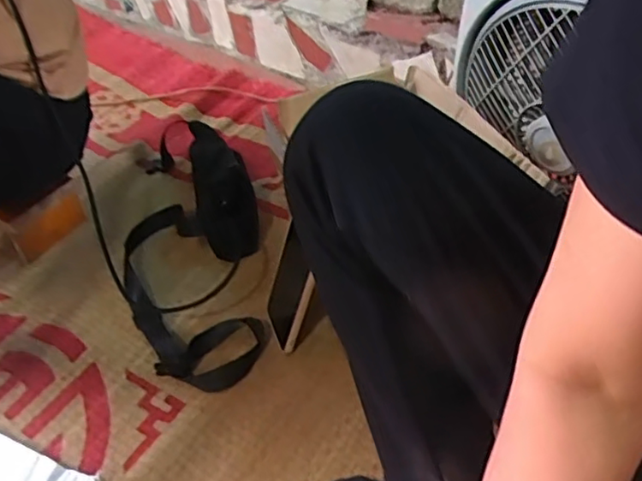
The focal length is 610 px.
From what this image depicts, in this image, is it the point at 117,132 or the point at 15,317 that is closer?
the point at 15,317

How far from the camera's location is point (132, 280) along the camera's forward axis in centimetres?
77.7

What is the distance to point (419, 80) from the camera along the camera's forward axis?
68.8 cm

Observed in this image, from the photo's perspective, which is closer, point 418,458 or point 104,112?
point 418,458

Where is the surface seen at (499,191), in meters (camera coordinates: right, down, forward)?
(0.111, -0.031, 0.381)

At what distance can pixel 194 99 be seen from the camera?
1014 millimetres

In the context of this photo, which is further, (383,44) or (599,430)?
(383,44)

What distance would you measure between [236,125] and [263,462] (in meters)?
0.554

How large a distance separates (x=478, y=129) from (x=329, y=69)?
466 millimetres

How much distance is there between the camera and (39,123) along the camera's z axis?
0.703 m

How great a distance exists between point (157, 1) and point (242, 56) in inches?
7.31

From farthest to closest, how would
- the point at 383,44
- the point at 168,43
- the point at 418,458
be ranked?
the point at 168,43 → the point at 383,44 → the point at 418,458

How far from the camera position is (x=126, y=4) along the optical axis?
115.7 centimetres

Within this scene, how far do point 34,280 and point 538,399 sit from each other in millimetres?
658

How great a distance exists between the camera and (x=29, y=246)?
782mm

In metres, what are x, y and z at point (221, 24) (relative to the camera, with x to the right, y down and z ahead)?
(-0.175, -0.380, 1.077)

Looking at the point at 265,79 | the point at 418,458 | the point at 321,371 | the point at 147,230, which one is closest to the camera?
the point at 418,458

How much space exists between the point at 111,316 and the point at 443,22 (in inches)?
25.28

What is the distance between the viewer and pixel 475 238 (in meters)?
0.378

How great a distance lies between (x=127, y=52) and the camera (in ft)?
3.633

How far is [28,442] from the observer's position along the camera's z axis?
63.8 centimetres

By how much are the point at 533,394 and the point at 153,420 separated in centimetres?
45.4

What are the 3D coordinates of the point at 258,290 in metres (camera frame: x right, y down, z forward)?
(-0.079, 0.063, 0.771)
